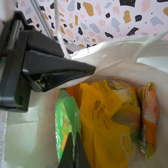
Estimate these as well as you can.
> Quick one: depth of the orange packet at x=148, y=116 in cm? Leave out the unit.
18.6
> Which lies at the greater depth: point x=143, y=143 or point x=102, y=131?
point x=143, y=143
> The yellow packet at x=101, y=119 is how far from the camera in cm? Leave out the unit.
15.5
> Point x=37, y=71 is how far from the camera in cm? Leave out the unit.
8.4
> What distance separates point x=137, y=13 from the camera in cm? Leave out the unit.
34.7
> Does the gap between the lens and point x=62, y=148 exceed 4 centimetres?
yes
> depth from camera for point x=8, y=57
Report lengths in cm. Leave out the unit.
7.8
